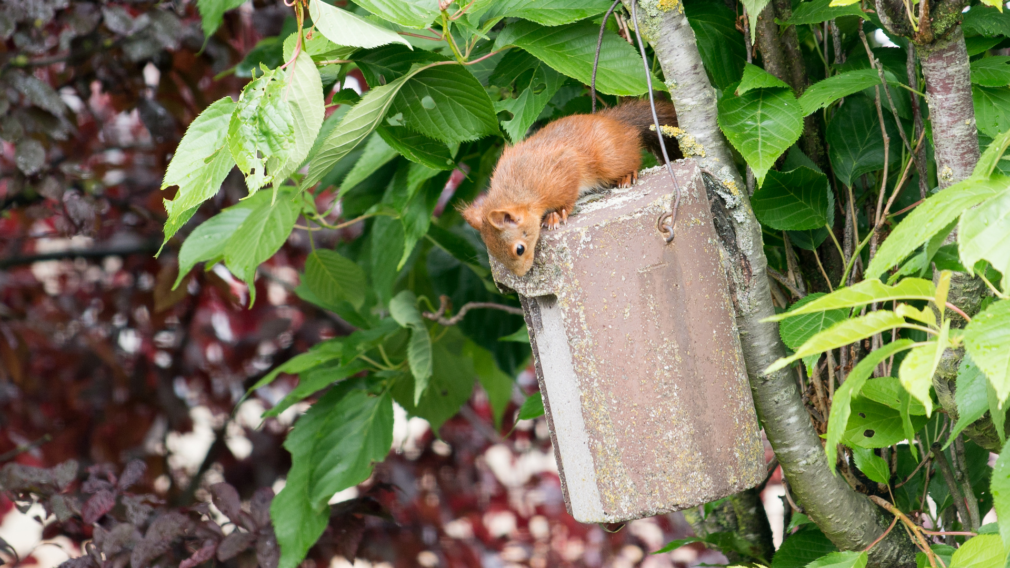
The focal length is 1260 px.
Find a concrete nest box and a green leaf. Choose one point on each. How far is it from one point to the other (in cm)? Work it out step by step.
Concrete nest box: pixel (639, 354), depth ≈ 95.7 cm
Green leaf: pixel (863, 296), depth ≈ 76.7 cm
Offset in the image plane ≈ 12.4 cm
Depth offset = 95.7 - 76.7 = 19.0 cm
Distance = sqrt(offset in the image plane^2 + depth offset^2) = sqrt(12.4^2 + 19.0^2) = 22.7 cm
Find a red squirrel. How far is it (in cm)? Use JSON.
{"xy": [562, 174], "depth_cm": 105.0}
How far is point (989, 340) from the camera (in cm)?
73.7
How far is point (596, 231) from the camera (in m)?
0.947
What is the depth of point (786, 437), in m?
1.054
